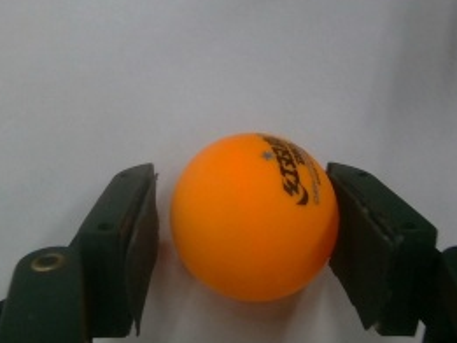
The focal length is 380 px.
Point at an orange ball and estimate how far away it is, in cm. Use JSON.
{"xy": [253, 210], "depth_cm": 6.6}
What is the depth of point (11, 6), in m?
0.159
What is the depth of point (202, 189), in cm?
7.1
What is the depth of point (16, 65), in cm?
14.2
